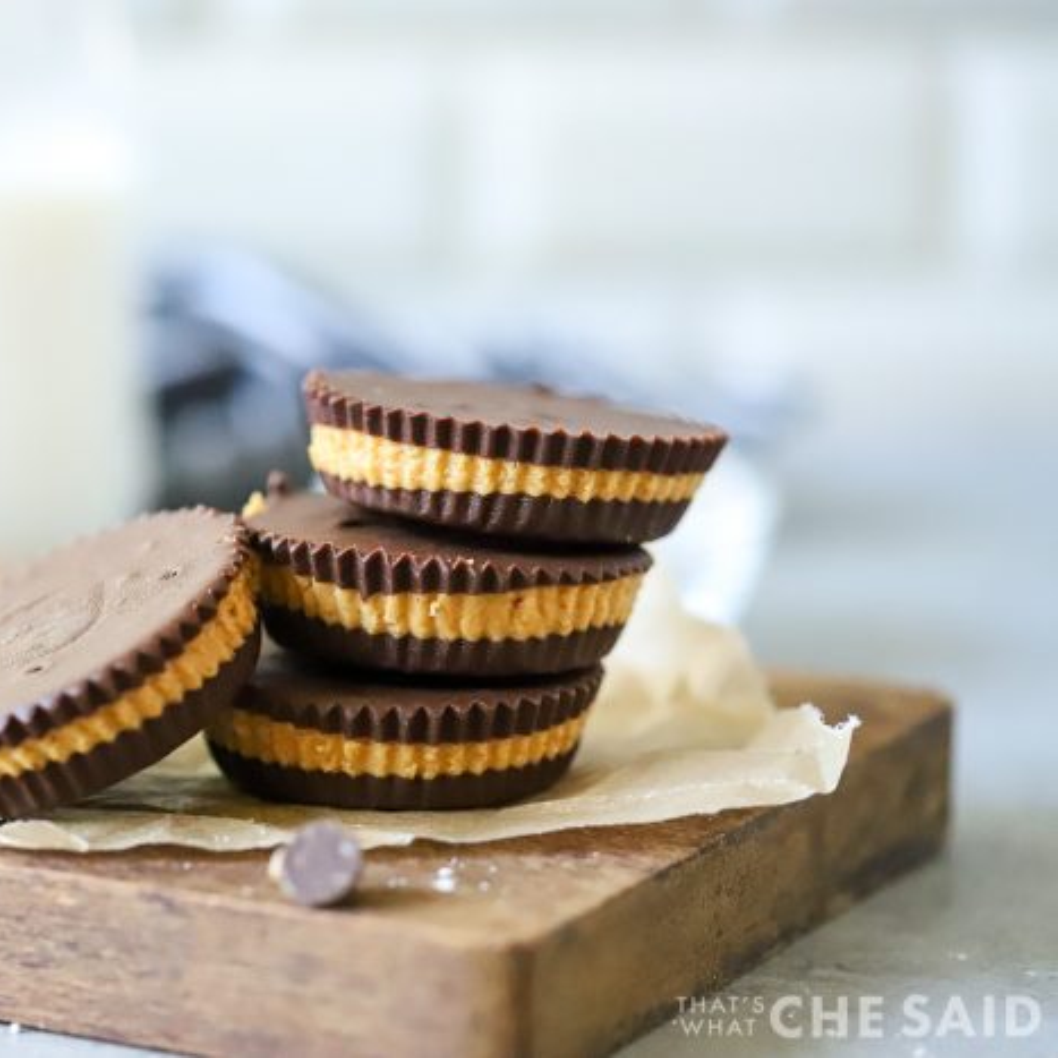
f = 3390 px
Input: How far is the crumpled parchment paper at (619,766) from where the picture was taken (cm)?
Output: 56.3
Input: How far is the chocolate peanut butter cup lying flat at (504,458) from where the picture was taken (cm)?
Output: 53.0
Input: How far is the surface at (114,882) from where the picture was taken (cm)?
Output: 49.9
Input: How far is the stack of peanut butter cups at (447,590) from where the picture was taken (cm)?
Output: 52.9
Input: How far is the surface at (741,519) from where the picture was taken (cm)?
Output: 83.5
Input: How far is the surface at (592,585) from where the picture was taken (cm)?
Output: 53.8
